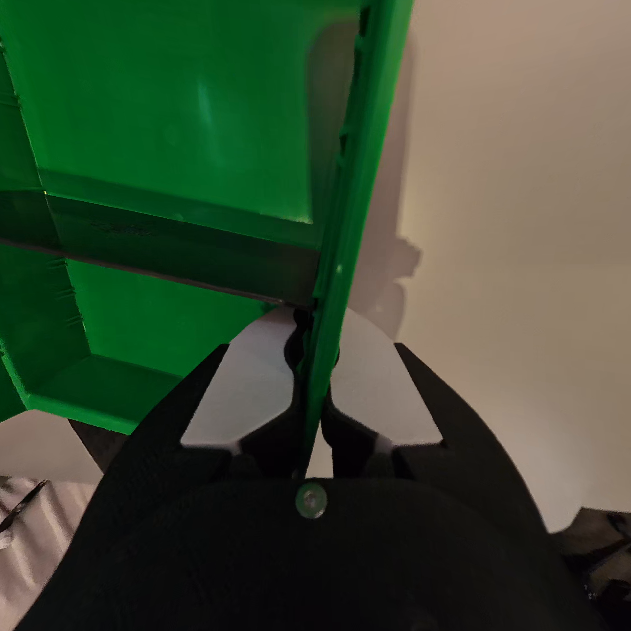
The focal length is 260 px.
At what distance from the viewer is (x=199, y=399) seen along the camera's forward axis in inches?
2.95

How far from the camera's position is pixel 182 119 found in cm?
13.4

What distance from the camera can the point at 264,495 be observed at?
51 mm

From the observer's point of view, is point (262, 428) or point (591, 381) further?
point (591, 381)

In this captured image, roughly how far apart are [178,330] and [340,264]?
163 millimetres

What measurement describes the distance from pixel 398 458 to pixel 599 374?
0.21 meters

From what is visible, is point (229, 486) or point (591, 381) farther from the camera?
point (591, 381)

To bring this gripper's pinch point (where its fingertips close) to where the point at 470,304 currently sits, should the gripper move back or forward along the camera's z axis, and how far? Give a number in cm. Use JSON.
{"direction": "forward", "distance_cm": 2.4}

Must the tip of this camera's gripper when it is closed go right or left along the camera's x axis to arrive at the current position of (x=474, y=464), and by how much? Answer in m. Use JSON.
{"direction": "right", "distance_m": 0.037}

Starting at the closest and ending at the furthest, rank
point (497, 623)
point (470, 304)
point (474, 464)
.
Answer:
point (497, 623) → point (474, 464) → point (470, 304)

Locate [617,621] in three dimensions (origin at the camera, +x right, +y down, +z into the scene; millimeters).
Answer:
(1296, 1313, 1136)

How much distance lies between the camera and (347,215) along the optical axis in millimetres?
64

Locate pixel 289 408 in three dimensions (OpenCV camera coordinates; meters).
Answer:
(-0.007, 0.025, 0.072)

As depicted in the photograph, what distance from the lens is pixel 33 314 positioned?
0.565 ft

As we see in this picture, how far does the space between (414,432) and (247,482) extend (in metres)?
0.04

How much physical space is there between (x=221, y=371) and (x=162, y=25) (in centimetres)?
15.8

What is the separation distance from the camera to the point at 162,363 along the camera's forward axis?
20.6 cm

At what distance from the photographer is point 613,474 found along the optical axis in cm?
25.1

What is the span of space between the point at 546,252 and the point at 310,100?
150mm

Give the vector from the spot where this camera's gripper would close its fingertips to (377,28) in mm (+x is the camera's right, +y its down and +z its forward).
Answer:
(15, -55, -88)

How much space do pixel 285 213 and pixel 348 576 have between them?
5.66 inches

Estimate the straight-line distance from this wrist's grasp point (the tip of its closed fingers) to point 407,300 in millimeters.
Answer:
69

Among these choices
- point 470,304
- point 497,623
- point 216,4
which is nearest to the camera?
point 497,623

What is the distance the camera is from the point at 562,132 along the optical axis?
0.12 meters

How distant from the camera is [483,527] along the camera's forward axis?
4.7cm

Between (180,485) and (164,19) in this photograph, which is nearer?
(180,485)

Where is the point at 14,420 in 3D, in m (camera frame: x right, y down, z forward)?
(-0.347, 0.121, 0.305)
